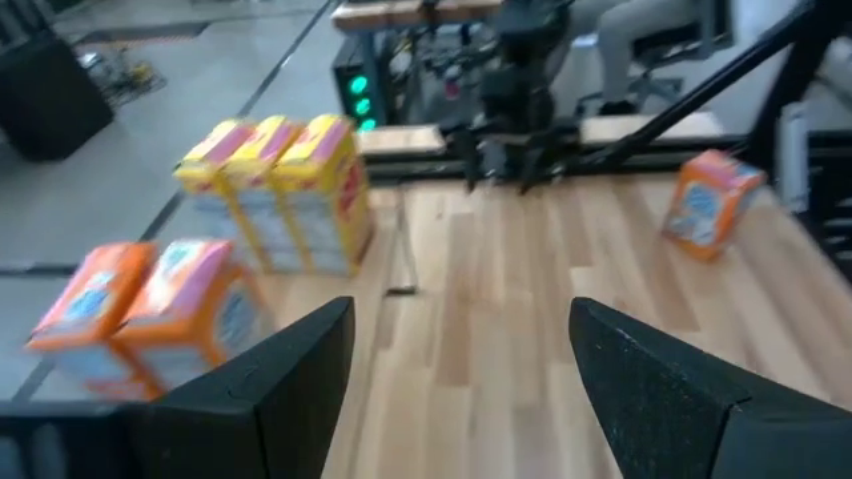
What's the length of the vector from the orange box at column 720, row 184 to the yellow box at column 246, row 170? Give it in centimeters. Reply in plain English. I'd say 50.9 centimeters.
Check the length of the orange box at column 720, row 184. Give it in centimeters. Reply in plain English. Best guess, 12.7 centimeters.
